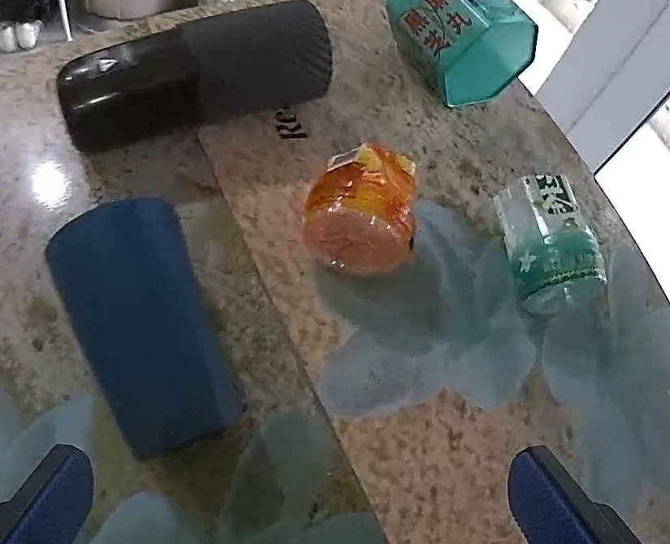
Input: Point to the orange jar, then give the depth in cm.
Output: column 363, row 223, 26.2 cm
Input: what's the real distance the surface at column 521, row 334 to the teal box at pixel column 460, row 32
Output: ~22.7 cm.
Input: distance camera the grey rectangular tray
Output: Grey rectangular tray not found.
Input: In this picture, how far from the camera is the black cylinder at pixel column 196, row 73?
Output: ~28.2 cm.
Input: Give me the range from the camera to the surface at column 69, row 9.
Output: ~131.0 cm.
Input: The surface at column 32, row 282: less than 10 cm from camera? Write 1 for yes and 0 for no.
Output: 0
